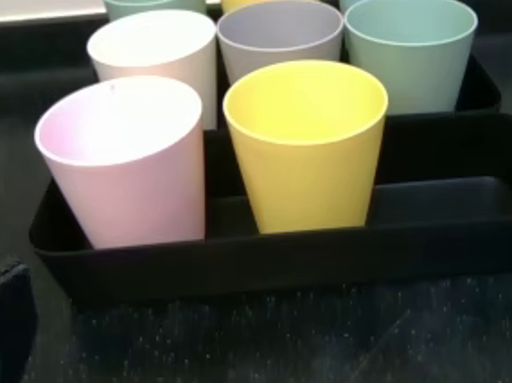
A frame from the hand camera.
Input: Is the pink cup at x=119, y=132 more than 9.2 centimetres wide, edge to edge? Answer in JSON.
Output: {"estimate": false}
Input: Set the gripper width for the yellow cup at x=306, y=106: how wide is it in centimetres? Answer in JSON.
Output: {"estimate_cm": 6.5}
